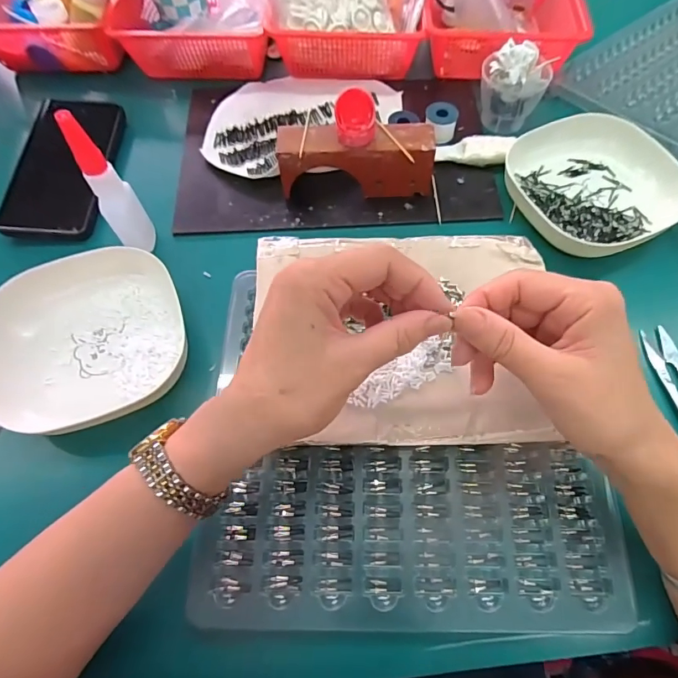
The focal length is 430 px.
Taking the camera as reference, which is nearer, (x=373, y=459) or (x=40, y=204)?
(x=373, y=459)

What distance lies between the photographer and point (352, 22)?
45.6 centimetres

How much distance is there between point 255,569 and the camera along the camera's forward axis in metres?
0.254

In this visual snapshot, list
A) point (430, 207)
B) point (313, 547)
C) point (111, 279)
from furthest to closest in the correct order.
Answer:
point (430, 207) → point (111, 279) → point (313, 547)

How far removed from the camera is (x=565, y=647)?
0.232 m

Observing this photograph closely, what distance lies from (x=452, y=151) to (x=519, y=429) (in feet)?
0.926

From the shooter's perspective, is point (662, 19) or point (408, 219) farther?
point (662, 19)

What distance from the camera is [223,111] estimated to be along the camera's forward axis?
1.565ft

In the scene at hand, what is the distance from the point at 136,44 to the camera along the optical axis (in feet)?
1.571

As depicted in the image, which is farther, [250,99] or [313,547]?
[250,99]

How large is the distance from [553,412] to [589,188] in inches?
11.42

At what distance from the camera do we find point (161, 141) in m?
0.569

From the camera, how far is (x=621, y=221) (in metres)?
0.390

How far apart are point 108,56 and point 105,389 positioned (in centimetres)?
37.6

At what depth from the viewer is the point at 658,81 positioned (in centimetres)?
45.8

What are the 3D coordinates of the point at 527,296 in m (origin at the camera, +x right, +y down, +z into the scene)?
(0.102, -0.021, 0.232)

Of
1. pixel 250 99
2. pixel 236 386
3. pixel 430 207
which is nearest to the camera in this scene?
pixel 236 386

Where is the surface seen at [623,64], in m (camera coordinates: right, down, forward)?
(0.301, -0.285, 0.478)

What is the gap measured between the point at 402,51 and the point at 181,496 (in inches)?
18.70

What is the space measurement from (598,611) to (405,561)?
0.378ft

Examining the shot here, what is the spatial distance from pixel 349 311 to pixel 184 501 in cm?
13.7

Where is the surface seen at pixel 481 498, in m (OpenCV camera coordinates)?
(0.095, 0.107, 0.273)

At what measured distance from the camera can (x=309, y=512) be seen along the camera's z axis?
0.271 metres
